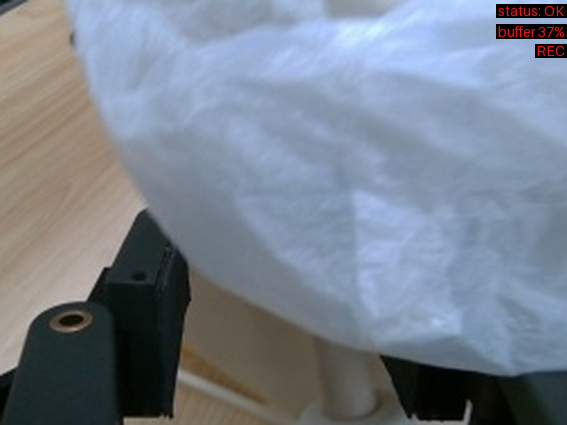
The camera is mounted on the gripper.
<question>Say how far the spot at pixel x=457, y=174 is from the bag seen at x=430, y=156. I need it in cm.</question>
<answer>0.4 centimetres</answer>
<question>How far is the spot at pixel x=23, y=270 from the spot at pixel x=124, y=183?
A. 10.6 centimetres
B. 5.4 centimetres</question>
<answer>A. 10.6 centimetres</answer>
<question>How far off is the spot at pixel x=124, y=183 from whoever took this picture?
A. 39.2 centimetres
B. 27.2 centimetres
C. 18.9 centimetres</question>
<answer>A. 39.2 centimetres</answer>
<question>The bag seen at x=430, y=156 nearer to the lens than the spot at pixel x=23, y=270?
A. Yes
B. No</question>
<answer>A. Yes</answer>
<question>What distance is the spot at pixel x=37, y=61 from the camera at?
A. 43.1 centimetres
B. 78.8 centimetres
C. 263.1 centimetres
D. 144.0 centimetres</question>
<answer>A. 43.1 centimetres</answer>
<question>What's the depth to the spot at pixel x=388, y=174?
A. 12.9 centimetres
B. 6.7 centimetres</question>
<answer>B. 6.7 centimetres</answer>
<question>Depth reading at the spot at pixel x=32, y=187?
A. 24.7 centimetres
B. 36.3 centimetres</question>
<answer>B. 36.3 centimetres</answer>
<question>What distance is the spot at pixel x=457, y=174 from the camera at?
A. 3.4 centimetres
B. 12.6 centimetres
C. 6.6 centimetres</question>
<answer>C. 6.6 centimetres</answer>
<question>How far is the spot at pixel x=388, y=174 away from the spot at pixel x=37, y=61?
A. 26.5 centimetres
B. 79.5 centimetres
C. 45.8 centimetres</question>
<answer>C. 45.8 centimetres</answer>
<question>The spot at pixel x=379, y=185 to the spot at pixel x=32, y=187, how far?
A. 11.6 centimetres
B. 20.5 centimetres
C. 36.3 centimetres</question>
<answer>C. 36.3 centimetres</answer>
